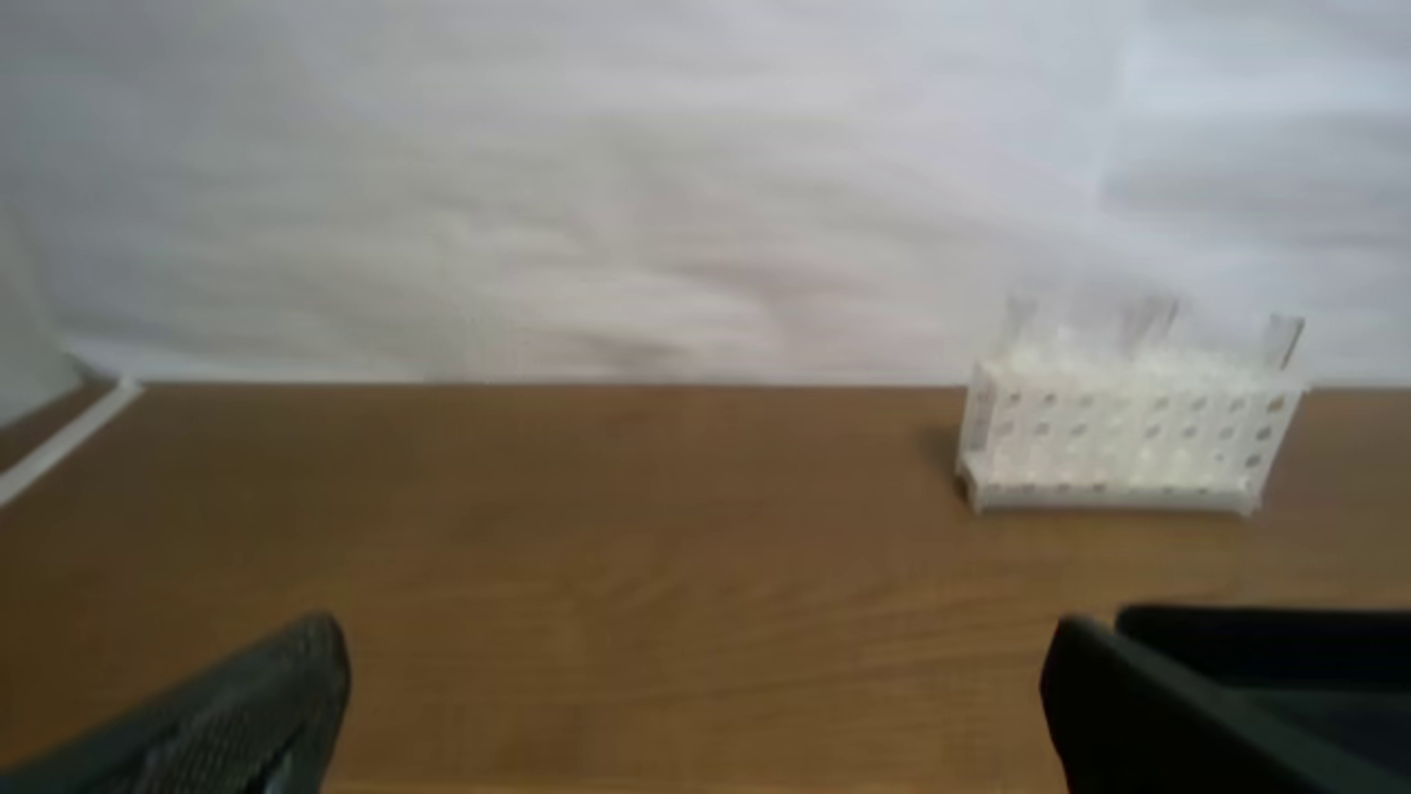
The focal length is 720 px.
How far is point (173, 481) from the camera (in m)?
0.50
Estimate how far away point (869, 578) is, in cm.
40.1
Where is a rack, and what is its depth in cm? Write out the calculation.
Pixel: (1129, 431)
Endpoints: (967, 408), (1293, 413)
Span in the image = √((1293 - 967)² + (413 - 408)²) = 326 px
Real span ≈ 18.6 cm
Depth = focal length · real span / span in the image = 720 · 18.6 / 326 = 41.1 cm
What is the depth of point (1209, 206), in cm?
55.3
